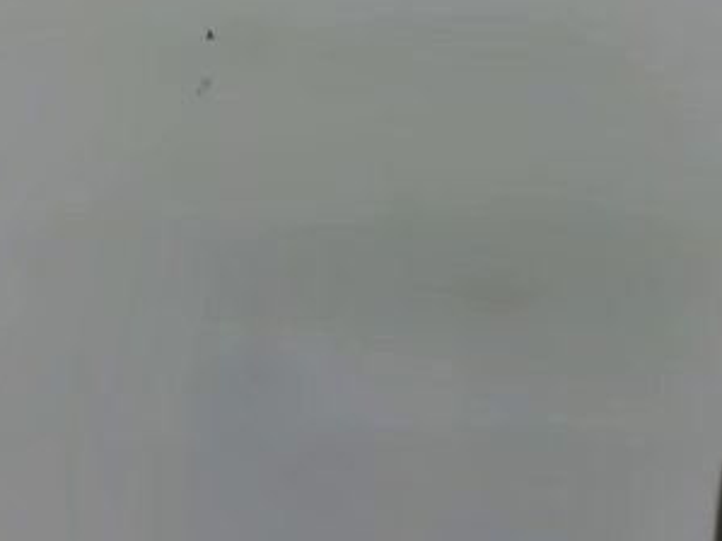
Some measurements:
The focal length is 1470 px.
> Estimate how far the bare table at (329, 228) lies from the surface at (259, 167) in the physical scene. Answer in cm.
Approximately 3.7 cm.
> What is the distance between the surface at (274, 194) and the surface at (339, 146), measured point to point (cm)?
Approximately 3.1 cm.
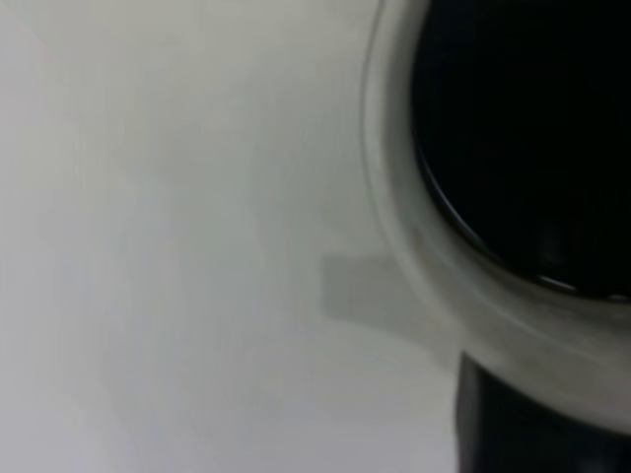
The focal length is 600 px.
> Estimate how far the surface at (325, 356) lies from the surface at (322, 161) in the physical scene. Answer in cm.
Approximately 7.4 cm.
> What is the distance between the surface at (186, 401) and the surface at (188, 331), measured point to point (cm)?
Approximately 3.4 cm.
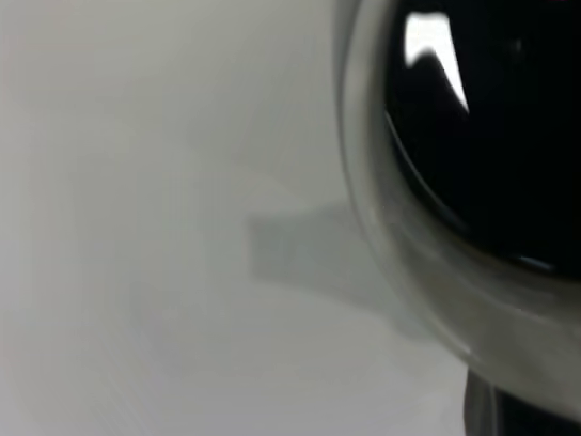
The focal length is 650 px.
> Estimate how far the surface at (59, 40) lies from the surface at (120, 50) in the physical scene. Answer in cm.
Approximately 1.9 cm.
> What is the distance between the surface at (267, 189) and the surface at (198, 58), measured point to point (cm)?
Approximately 4.3 cm.
